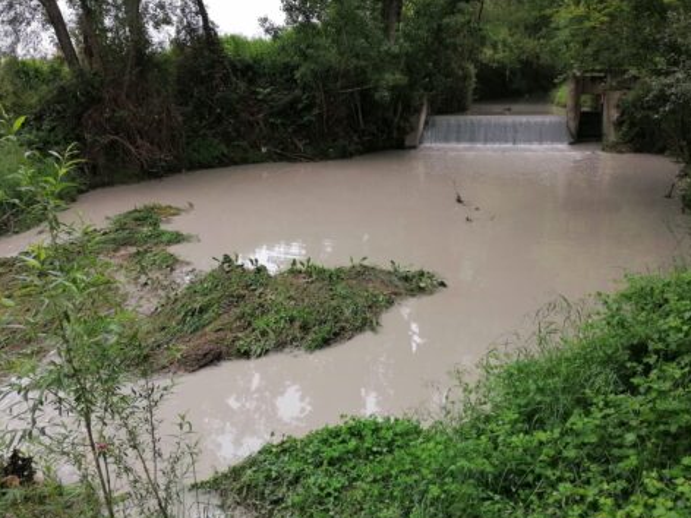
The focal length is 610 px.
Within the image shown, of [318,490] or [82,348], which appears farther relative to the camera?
[318,490]

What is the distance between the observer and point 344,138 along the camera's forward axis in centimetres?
1511

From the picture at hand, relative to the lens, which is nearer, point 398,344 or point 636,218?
point 398,344

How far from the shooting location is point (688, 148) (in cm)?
972

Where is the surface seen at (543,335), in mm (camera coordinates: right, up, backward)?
(1487, -579, -4643)

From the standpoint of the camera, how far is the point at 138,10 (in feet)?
39.5

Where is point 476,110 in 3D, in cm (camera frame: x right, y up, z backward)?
(452, 514, -2140)

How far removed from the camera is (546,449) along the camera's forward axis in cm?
281

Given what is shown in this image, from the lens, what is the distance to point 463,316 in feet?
18.3

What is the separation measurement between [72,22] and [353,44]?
5759 mm

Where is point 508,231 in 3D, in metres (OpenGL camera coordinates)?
(2.17, 0.36, -8.22)

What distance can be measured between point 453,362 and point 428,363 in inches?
7.6

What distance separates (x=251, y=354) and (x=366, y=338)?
997 millimetres

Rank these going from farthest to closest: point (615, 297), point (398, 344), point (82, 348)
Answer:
1. point (398, 344)
2. point (615, 297)
3. point (82, 348)

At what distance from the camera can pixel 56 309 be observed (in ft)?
6.56

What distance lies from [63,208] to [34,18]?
12132mm

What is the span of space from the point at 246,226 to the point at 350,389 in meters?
5.10

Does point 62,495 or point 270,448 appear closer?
point 62,495

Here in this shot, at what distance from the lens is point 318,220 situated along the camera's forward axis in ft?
30.6

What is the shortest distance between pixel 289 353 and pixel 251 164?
10.2 meters

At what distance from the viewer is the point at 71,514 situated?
2496 mm

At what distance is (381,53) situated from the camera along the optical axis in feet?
42.8

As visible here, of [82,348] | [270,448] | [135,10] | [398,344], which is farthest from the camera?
[135,10]
